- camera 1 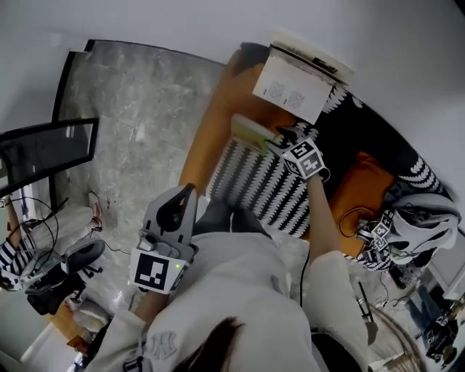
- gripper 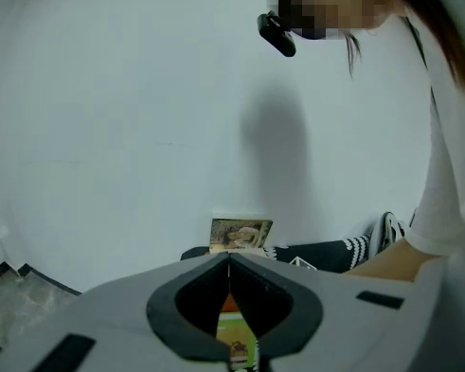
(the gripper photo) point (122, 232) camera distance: 43 cm.
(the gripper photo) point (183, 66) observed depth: 33 cm.
